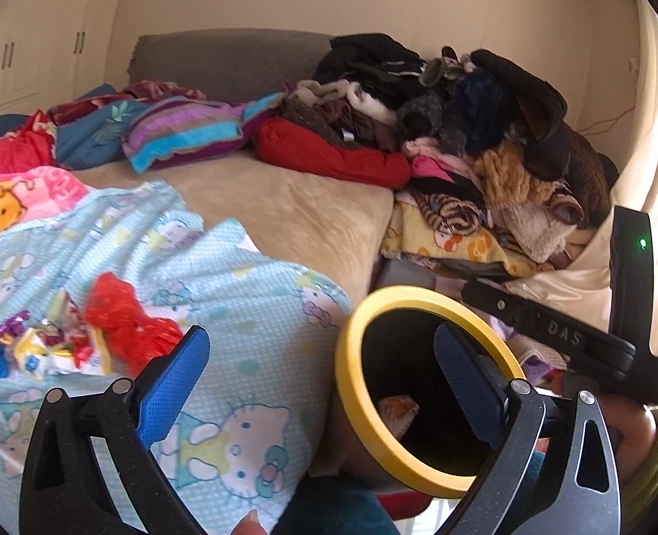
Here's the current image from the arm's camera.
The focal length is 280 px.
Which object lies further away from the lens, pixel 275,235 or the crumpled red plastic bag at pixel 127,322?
Pixel 275,235
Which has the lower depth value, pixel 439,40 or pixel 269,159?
Pixel 269,159
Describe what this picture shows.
A gripper is in front of a messy bed with a light blue cartoon blanket, a red plastic bag and shiny wrappers, next to a yellow-rimmed bin and a big pile of clothes.
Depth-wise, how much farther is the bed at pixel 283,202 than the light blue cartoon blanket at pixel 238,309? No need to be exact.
11 inches
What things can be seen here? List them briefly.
Bed, cartoon blanket, red plastic bag, wrappers, trash bin, clothes pile, pillows, curtain, gripper
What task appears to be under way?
Someone seems to be picking up trash from the bed and putting it in a bin.
